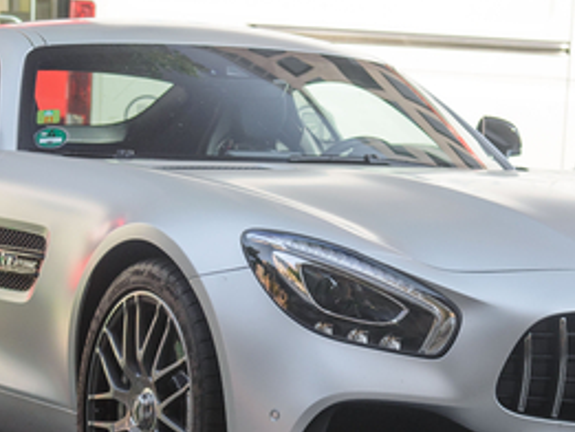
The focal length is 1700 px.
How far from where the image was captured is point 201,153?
4.84 meters

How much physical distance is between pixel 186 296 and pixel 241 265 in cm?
16

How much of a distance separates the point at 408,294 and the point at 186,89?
161 centimetres

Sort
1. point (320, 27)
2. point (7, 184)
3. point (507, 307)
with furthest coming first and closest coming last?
point (320, 27) → point (7, 184) → point (507, 307)

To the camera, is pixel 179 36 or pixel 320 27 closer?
pixel 179 36

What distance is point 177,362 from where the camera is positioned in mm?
3884

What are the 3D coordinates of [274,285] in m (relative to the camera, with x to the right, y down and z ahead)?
(-0.03, 0.15, 3.70)

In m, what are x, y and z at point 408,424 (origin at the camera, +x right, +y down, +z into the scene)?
(0.26, 0.45, 3.68)

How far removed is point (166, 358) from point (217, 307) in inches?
10.2

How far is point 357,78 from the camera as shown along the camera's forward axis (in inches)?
213

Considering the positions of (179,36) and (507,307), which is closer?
(507,307)

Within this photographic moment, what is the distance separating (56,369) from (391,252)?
1.10 meters

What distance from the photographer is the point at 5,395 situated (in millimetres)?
4619

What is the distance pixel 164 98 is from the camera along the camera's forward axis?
16.5 feet

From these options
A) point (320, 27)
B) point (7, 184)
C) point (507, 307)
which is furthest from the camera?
point (320, 27)

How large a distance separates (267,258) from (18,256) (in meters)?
1.07

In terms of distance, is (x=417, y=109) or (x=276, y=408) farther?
(x=417, y=109)

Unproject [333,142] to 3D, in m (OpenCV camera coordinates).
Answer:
(0.14, -0.22, 5.00)

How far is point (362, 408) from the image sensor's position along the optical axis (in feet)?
12.0

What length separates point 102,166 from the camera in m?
4.48

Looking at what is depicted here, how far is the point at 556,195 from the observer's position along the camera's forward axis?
14.4 feet

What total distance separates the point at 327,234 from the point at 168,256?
1.41 ft

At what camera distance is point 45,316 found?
442 centimetres
